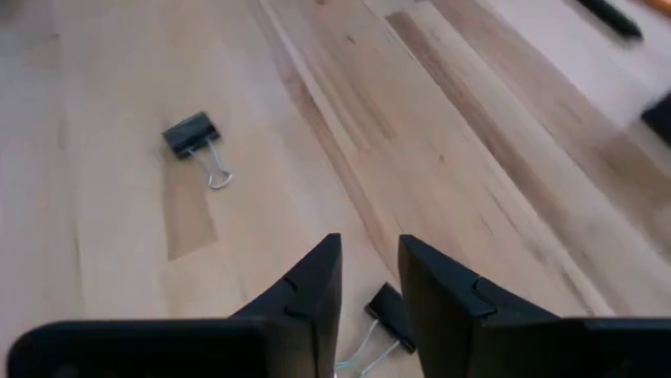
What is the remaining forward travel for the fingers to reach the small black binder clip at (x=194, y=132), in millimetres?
Looks like 135 mm.

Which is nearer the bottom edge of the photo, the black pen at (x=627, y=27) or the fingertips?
The fingertips are closer to the bottom edge than the black pen at (x=627, y=27).

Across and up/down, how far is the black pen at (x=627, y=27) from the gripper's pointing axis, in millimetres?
It's 209 mm right and 80 mm up in the gripper's frame.

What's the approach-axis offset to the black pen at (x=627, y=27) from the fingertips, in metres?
Approx. 0.192 m.

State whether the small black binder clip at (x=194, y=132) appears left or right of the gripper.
Left, judging by the image.

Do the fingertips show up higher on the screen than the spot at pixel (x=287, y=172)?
No.

